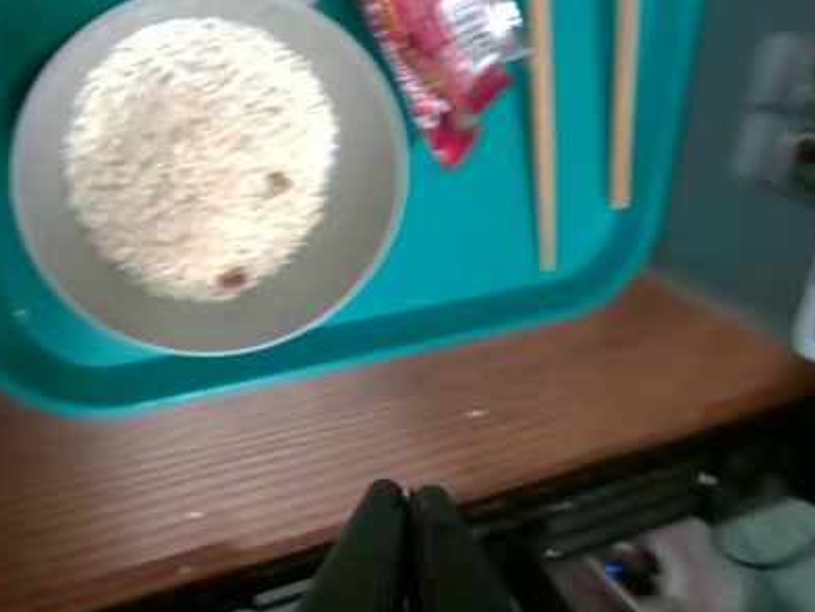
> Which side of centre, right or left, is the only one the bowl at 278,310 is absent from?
right
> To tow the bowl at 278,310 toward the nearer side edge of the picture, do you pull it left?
yes
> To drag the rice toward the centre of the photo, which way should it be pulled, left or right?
right
